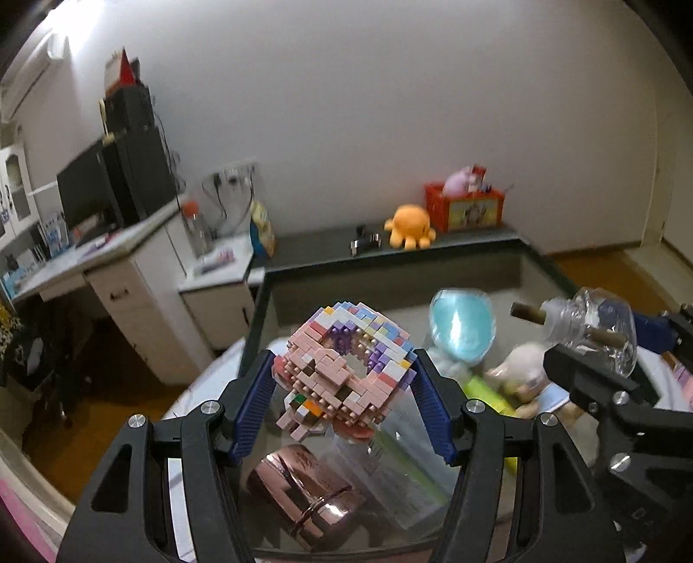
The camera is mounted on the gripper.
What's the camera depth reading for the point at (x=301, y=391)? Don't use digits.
eight centimetres

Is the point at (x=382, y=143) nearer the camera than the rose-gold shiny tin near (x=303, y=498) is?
nope

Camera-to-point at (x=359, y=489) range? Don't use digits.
eleven centimetres

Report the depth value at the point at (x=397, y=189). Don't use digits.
one hundred fourteen centimetres

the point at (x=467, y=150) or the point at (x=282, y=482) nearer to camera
the point at (x=282, y=482)

